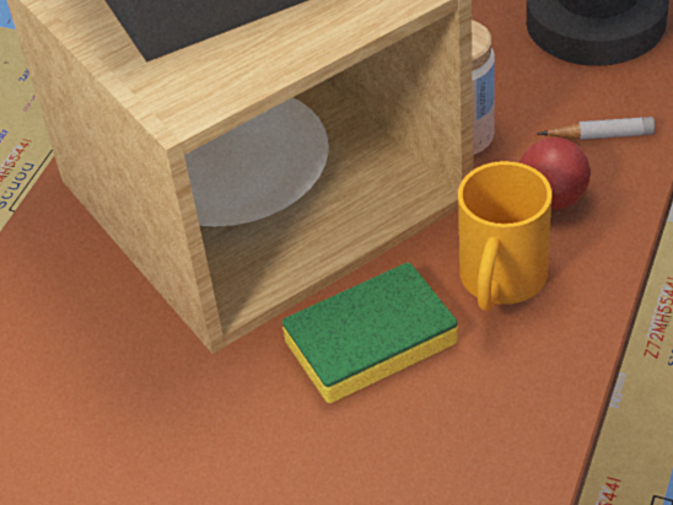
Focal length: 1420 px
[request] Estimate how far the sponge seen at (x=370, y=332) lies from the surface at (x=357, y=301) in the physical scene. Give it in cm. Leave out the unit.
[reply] 3.1
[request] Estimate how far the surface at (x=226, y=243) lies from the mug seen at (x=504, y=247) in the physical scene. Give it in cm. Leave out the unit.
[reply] 22.9
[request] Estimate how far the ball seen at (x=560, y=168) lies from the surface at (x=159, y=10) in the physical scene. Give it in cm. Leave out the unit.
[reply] 34.1
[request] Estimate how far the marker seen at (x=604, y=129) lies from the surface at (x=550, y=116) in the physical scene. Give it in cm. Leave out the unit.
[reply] 5.4
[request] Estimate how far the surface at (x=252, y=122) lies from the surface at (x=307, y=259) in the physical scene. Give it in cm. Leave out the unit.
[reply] 16.3
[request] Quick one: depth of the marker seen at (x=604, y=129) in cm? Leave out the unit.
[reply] 117.9
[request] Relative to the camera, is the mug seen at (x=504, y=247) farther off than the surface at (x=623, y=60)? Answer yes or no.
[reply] No
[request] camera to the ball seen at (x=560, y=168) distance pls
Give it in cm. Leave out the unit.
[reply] 109.8
